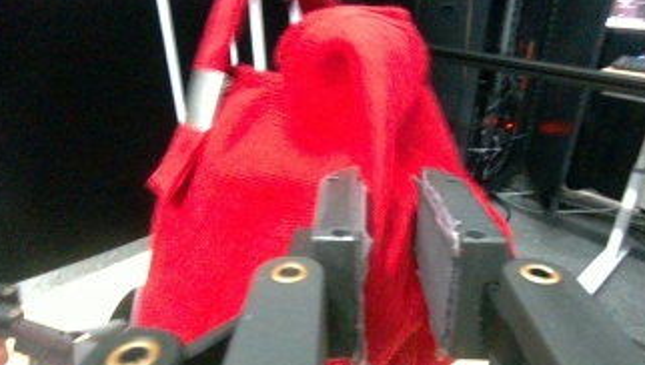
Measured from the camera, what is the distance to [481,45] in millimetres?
1557

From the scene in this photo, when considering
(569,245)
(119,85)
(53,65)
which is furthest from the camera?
(569,245)

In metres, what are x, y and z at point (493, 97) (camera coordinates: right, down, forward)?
(0.753, -0.374, 1.875)

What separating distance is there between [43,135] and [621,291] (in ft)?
6.074

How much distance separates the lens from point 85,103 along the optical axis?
1.174m

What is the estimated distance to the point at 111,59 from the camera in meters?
1.173

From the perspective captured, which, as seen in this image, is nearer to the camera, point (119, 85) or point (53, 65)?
point (53, 65)

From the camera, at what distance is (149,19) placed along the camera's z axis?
1.186 meters

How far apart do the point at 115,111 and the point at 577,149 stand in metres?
1.931

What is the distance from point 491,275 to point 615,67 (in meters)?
1.437

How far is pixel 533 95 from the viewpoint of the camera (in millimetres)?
1968

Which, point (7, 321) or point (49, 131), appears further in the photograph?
point (49, 131)

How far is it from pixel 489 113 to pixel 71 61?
1.552 metres

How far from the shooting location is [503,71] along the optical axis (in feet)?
3.688

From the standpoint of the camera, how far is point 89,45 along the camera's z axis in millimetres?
1126

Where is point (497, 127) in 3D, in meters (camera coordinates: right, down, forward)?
(0.801, -0.252, 1.948)

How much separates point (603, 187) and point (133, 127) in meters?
1.983

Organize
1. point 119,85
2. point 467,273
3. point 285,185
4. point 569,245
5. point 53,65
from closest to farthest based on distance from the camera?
point 467,273, point 285,185, point 53,65, point 119,85, point 569,245

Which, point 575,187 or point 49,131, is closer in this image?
point 49,131

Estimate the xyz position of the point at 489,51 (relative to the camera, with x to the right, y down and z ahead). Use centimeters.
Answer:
(80.1, -62.8, 204.2)

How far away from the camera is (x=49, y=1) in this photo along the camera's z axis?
1035 mm

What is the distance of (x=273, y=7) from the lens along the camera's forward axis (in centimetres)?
134.4
